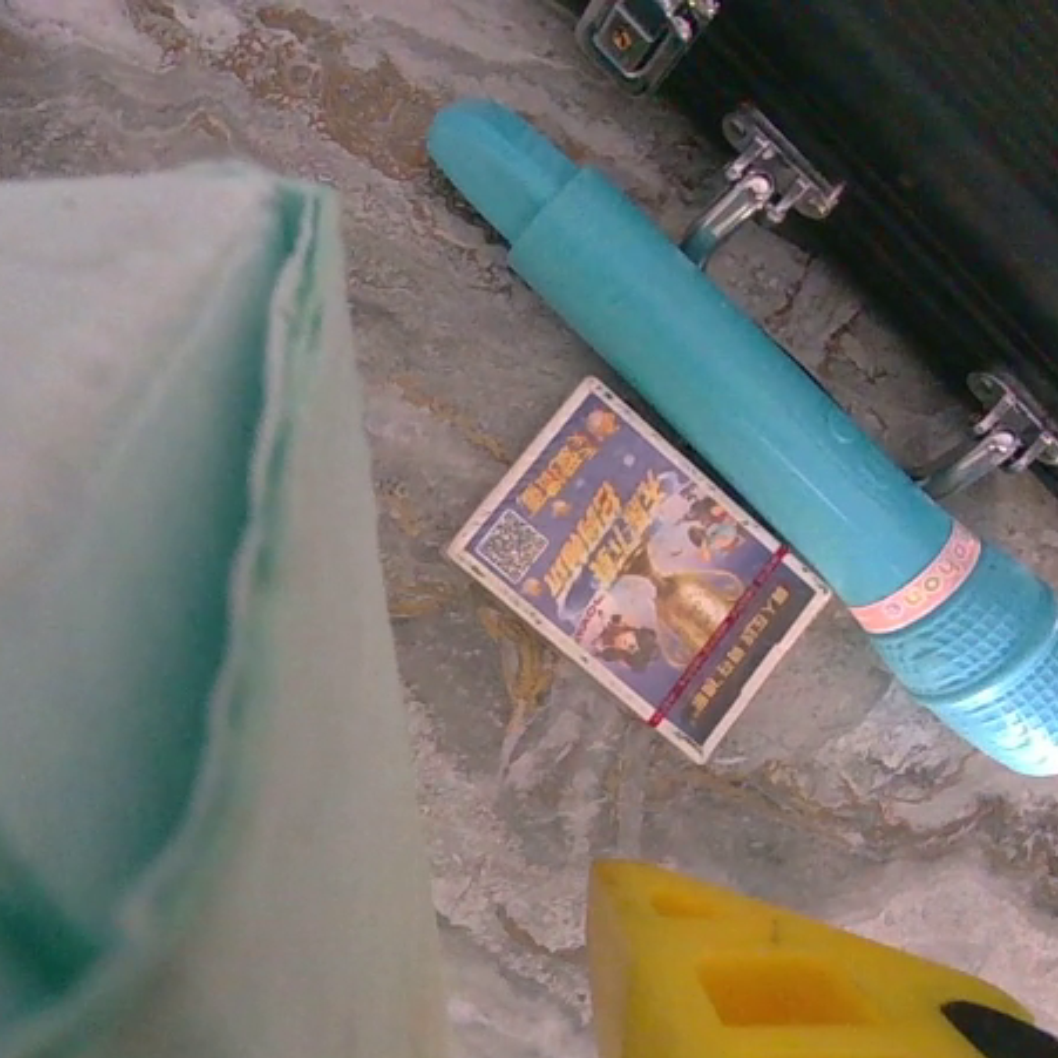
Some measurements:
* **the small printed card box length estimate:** 8.7 cm.
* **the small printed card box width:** 6.1 cm.
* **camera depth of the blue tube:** 22.9 cm.
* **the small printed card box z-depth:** 23.6 cm.
